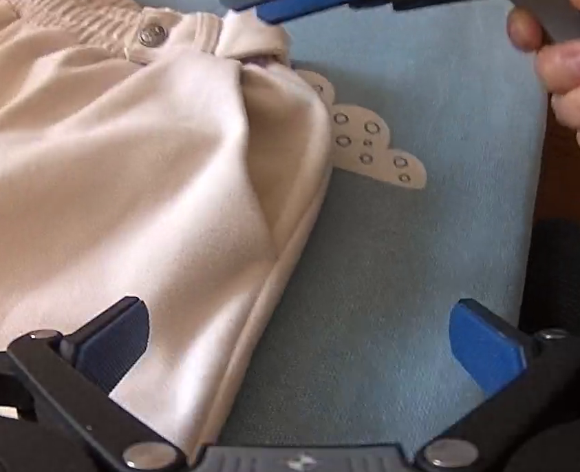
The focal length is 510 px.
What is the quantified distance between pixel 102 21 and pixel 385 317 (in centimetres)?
24.3

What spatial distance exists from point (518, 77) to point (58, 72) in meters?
0.303

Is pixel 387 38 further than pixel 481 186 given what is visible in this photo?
Yes

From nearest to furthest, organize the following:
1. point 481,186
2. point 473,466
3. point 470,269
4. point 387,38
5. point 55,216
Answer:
1. point 473,466
2. point 55,216
3. point 470,269
4. point 481,186
5. point 387,38

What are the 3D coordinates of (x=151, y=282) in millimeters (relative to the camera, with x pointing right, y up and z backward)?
(-51, -18, -184)

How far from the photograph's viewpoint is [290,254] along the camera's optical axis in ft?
0.671

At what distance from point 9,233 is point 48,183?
28 millimetres

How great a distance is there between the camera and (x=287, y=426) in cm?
17.5

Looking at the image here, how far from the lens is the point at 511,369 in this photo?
0.106 metres

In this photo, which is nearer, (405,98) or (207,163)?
(207,163)

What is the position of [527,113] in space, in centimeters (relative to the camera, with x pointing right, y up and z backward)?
(15.7, 7.8, -30.7)

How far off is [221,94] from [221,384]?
139mm

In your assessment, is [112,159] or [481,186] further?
[481,186]

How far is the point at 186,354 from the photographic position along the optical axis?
0.177 m

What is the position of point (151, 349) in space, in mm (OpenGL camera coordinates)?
(-49, -41, -176)

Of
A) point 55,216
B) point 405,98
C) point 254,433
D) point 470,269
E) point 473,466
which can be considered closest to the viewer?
point 473,466

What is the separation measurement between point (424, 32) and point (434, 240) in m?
0.192

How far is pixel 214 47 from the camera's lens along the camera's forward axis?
0.268 meters

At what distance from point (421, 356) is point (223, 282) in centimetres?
8.4

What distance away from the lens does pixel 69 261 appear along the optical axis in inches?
7.80

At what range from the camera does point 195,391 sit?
16.7cm

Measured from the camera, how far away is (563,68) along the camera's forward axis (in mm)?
147

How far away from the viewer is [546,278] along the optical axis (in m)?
0.243
